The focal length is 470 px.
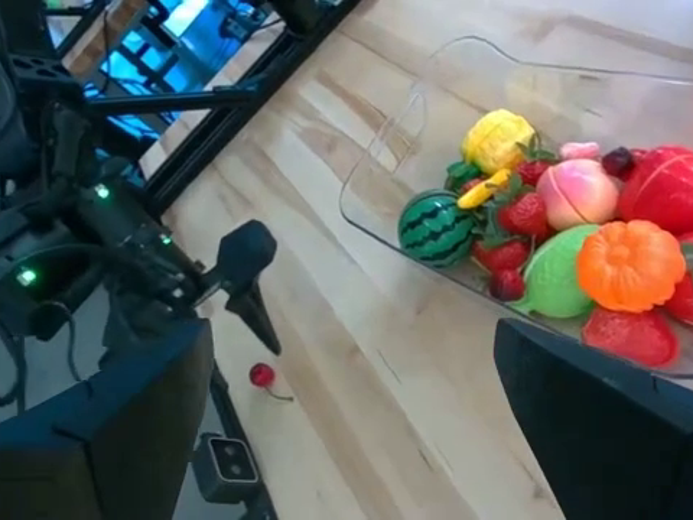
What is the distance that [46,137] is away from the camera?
1.001 feet

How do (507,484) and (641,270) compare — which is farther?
(507,484)

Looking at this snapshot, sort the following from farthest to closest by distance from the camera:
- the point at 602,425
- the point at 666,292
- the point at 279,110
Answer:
the point at 279,110
the point at 666,292
the point at 602,425

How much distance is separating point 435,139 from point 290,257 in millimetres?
194

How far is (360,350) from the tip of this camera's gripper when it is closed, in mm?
313

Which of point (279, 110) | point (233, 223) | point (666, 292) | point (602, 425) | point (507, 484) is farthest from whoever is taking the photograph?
point (279, 110)

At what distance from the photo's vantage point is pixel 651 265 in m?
0.25

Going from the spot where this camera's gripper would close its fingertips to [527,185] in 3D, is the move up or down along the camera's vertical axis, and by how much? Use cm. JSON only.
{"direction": "up", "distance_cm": 7.4}

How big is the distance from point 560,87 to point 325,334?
1.002 ft

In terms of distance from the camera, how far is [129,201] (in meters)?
0.36

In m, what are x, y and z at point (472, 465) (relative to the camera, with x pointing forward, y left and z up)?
(0.330, -0.087, -0.142)

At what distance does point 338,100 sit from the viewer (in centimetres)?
58.9

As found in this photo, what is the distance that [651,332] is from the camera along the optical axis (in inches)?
10.69

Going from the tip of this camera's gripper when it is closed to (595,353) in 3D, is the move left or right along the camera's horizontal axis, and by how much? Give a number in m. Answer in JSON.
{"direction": "right", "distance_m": 0.041}

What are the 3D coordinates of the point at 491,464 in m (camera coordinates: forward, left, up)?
(0.324, -0.098, -0.139)

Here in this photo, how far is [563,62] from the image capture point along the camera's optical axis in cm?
43.3

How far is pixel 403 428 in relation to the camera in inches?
14.40

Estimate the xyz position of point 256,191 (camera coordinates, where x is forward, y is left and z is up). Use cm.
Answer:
(60.2, 11.7, 8.8)

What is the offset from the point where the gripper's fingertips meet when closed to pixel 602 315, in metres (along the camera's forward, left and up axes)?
(0.175, -0.146, -0.015)

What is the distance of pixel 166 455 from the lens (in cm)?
7.9

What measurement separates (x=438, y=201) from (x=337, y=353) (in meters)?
0.16

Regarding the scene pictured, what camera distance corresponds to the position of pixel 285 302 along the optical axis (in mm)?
490

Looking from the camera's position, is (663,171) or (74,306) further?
(74,306)

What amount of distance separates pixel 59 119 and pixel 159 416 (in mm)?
308

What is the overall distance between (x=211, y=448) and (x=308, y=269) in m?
0.19

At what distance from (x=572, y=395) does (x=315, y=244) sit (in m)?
0.43

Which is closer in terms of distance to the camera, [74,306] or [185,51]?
[74,306]
